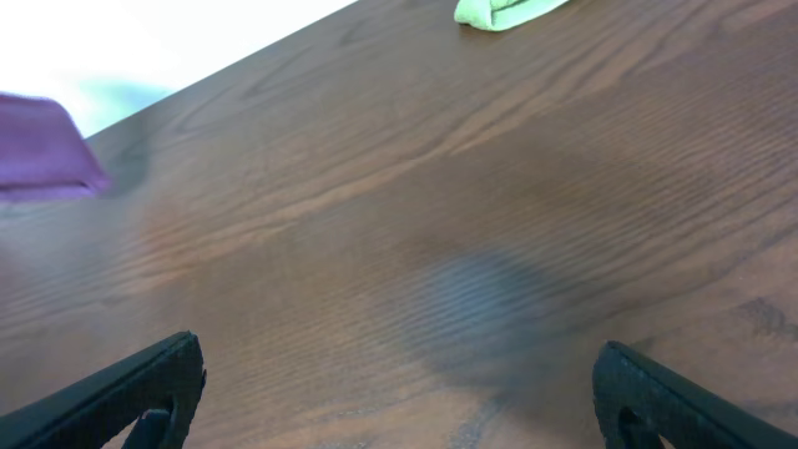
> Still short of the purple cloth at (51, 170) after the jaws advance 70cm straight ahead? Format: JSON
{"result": false}
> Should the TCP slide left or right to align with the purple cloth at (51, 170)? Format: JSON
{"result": "left"}
